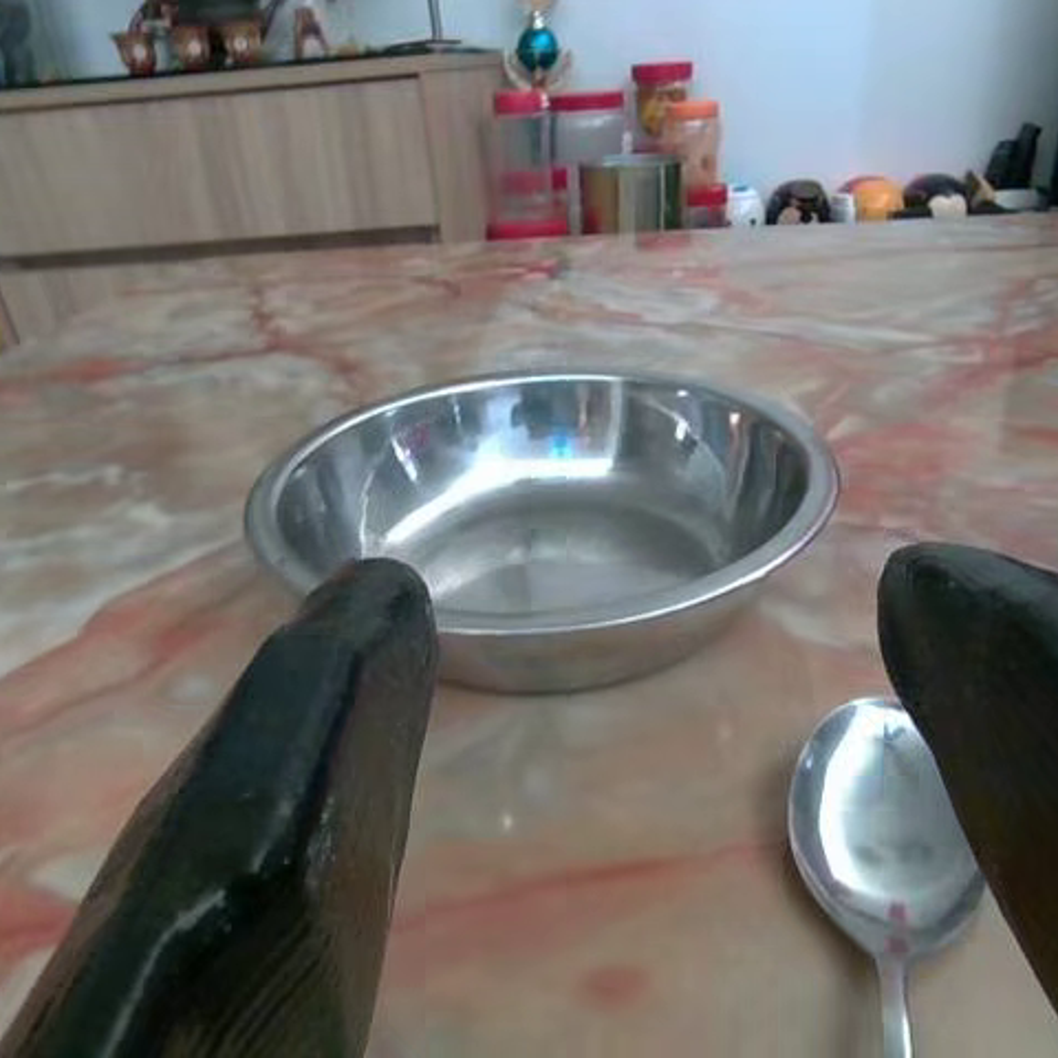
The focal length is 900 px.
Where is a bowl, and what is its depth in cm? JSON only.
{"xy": [543, 516], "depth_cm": 31.3}
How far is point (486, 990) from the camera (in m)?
0.169
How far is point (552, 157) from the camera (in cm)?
125.0
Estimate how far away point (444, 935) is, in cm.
18.0
